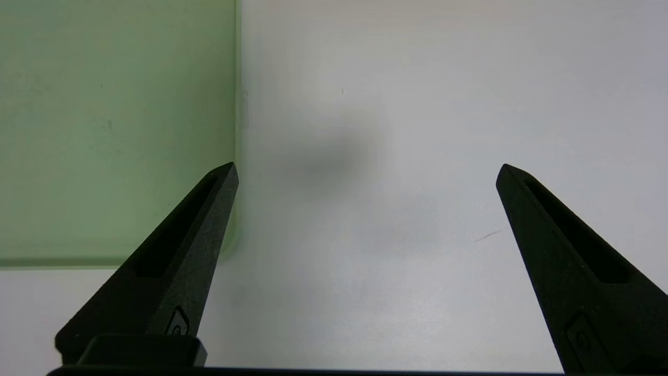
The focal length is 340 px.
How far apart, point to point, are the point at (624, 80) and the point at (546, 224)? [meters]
0.287 meters
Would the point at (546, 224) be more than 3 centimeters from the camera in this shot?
yes
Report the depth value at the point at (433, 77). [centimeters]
27.8 centimeters
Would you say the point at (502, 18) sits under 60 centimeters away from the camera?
yes
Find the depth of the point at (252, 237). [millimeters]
272 millimeters
